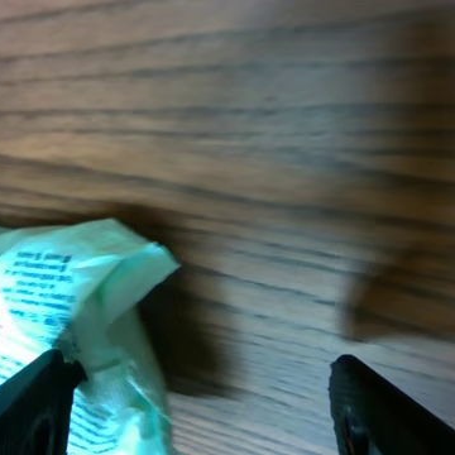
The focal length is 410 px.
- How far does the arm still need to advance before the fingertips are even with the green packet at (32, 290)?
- Counting only the direction the gripper points, the green packet at (32, 290) is ahead of the jaw tips by 15 millimeters.
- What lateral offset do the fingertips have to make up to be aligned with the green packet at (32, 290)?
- For the fingers to line up with the green packet at (32, 290), the hand should shift 45 millimeters to the left.
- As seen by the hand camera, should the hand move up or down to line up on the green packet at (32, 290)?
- In the wrist camera image, pointing straight at the green packet at (32, 290) requires the gripper to move up.
